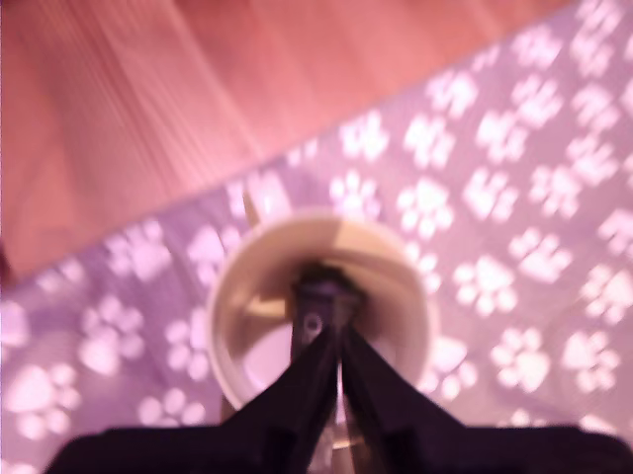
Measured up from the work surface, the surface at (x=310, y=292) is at 1.4 inches.
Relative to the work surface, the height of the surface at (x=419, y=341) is 2.7 inches.
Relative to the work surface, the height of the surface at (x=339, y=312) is 1.4 inches.
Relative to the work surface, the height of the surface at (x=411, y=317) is 2.5 inches.
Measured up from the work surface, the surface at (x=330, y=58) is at 0.0 inches.
